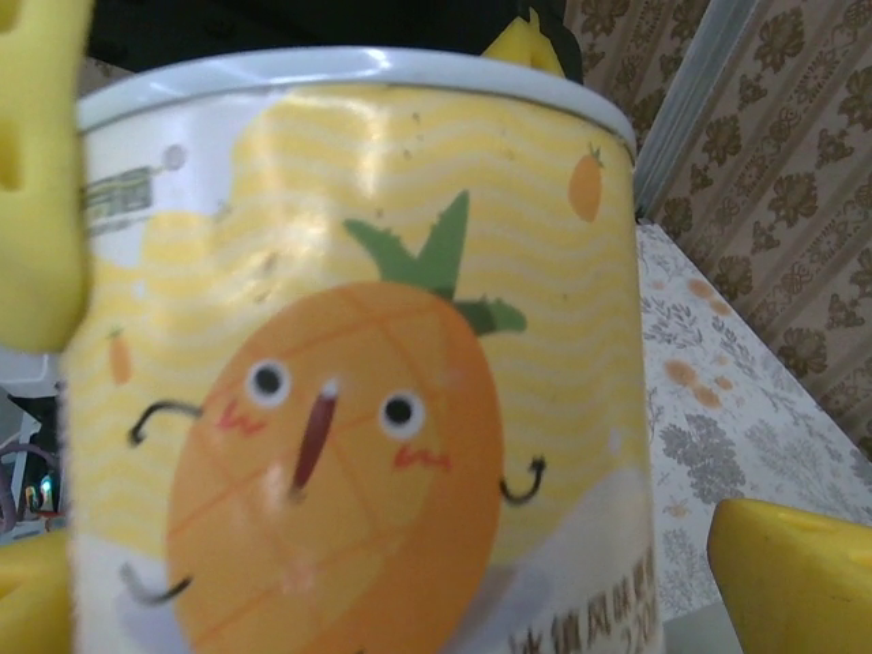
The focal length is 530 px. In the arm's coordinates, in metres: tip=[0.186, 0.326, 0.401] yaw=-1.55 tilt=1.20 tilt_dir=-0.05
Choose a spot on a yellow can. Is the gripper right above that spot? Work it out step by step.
Yellow can: at (247, 408)
Spot straight below the gripper: below the picture
Gap right in the picture ≈ -0.025 m
Gap up in the picture ≈ -0.013 m, ignoring height (the point only appears above the landing spot because of the viewpoint)
Picture right, in the arm's axes = (cos(yaw), sin(yaw)) = (cos(-1.55), sin(-1.55)) = (0.021, -1.000)
Picture up, in the arm's axes = (-sin(yaw), cos(yaw)) = (1.000, 0.021)
Move = gap right × picture right + gap up × picture up = -0.025 × (0.021, -1.000) + (-0.013) × (1.000, 0.021) = (-0.014, 0.025) m
Target = tip + move = (0.186, 0.326) + (-0.014, 0.025) = (0.172, 0.351) m
Length of the move = √((-0.014)² + 0.025²) = 0.029 m
Lined up (within 0.02 m)? 0.029 ≥ 0.02, so no
